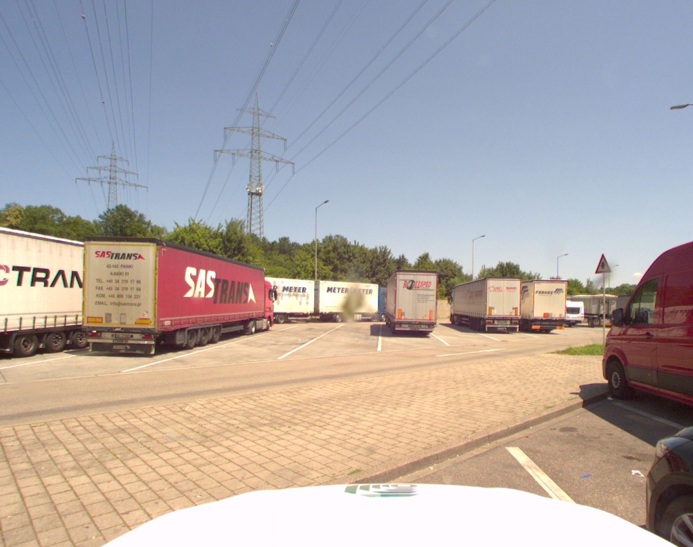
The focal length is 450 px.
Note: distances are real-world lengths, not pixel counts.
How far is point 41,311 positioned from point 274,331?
52.8 ft

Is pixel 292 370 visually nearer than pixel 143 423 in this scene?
No

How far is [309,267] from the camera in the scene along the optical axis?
52011mm

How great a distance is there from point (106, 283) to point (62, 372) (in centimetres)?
411

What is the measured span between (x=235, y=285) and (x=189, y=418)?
17.4 meters

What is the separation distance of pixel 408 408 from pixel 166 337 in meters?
14.4

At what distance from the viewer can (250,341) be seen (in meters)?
22.1

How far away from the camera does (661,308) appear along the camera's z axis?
6.32m

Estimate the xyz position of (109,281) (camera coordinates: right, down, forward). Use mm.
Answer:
(-7903, 317, 15618)

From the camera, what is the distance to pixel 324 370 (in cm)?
1209

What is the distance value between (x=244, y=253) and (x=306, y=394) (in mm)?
40257

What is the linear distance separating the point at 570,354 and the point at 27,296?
17844mm

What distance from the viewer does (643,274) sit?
275 inches

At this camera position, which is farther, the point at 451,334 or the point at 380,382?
the point at 451,334

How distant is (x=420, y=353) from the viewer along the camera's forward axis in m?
17.1

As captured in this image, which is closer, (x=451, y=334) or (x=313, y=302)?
(x=451, y=334)

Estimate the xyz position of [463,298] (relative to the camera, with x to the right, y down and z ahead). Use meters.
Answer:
(10.73, 2.31, 39.80)

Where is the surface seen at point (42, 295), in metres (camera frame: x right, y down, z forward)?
(-10.26, 0.80, 15.90)

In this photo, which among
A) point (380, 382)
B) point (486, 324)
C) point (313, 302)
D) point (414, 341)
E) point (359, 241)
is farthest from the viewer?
point (359, 241)

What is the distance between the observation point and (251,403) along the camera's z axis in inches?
273

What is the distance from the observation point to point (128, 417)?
6049mm

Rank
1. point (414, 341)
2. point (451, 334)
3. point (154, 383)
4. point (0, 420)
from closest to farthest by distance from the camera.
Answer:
point (0, 420) < point (154, 383) < point (414, 341) < point (451, 334)

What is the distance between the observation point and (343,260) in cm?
5876
